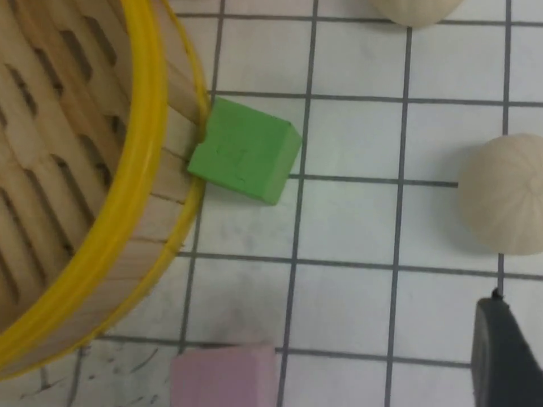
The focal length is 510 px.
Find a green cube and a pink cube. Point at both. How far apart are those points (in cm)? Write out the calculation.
Green cube: pixel (244, 156), depth ≈ 21.9 cm
Pink cube: pixel (222, 377), depth ≈ 20.3 cm
Offset across the image ≈ 9.0 cm
Depth offset = 21.9 − 20.3 = 1.6 cm
Distance = √(offset across the image² + depth offset²) = √(9.0² + 1.6²) = 9.1 cm
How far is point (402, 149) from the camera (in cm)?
24.9
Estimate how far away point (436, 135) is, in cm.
24.9
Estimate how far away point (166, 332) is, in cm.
24.4
